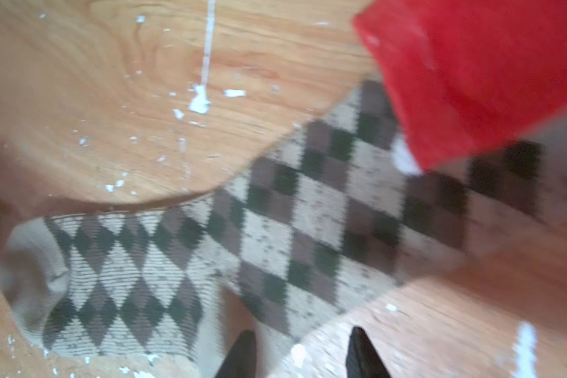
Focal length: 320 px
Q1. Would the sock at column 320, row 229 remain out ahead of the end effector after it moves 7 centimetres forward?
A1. No.

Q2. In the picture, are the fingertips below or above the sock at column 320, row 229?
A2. Below.

